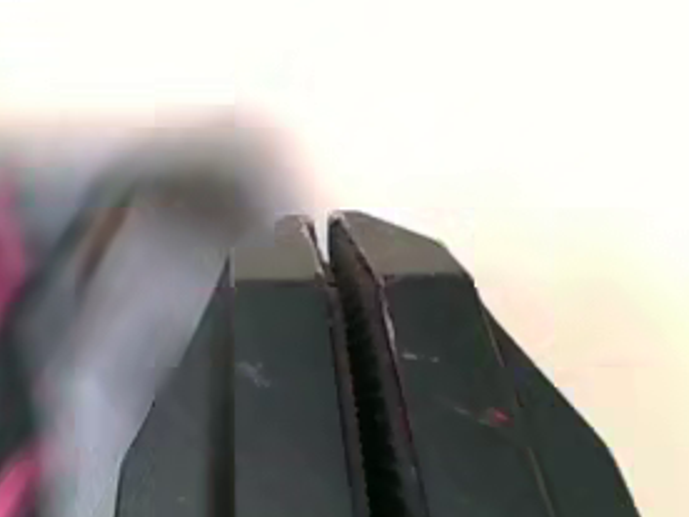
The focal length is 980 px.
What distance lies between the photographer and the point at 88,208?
0.19m

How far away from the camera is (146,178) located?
20.2cm

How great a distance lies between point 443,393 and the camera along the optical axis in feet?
0.22

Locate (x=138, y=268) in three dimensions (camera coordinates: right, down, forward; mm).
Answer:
(-41, 2, 193)

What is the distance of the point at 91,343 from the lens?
18.3 centimetres

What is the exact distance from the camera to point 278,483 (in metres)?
0.06

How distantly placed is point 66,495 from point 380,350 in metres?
0.11

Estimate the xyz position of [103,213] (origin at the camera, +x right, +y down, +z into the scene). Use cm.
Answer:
(-4.9, -0.9, 19.5)

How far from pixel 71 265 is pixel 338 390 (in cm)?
13.2

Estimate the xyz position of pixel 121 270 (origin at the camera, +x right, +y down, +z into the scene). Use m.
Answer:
(-0.044, 0.002, 0.191)

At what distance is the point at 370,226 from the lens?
0.09 meters

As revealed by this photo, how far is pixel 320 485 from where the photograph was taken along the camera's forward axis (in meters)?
0.06

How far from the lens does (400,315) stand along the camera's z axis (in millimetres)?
73

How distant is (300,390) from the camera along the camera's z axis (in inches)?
2.66
